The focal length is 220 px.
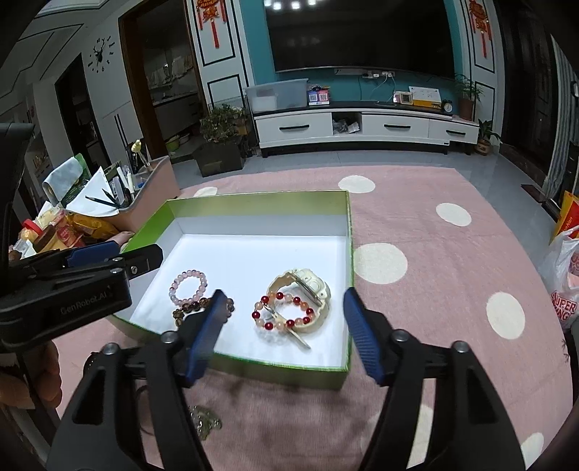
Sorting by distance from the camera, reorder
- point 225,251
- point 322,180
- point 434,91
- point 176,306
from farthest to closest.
point 434,91
point 322,180
point 225,251
point 176,306

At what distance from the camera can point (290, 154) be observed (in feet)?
5.80

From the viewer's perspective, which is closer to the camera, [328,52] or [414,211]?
[414,211]

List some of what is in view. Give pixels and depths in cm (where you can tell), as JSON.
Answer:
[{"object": "pink dotted cloth", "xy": [434, 260], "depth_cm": 24.2}, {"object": "cream watch", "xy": [307, 285], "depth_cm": 20.0}, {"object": "chain", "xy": [205, 422]}, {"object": "black watch", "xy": [88, 362]}, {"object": "pink bead bracelet", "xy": [188, 288]}, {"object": "green box", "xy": [348, 231]}]

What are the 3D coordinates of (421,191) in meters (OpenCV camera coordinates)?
(0.257, -0.083, 0.362)

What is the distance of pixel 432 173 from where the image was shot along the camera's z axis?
40.5 cm

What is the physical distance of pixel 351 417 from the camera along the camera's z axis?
0.437 ft

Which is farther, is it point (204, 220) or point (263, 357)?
point (204, 220)

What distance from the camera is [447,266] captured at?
0.23 meters

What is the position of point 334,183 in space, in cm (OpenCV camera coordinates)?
(9.2, -10.0, 41.2)

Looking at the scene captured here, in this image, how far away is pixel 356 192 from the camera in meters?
0.39

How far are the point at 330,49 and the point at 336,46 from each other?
5.6 cm

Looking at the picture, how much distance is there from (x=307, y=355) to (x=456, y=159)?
2.08 meters

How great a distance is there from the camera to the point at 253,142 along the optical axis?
1851mm

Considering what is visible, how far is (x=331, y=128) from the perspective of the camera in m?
1.57

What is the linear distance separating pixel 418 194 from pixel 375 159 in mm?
1342

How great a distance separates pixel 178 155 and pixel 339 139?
202.5 centimetres

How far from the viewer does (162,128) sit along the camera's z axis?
244.5 cm
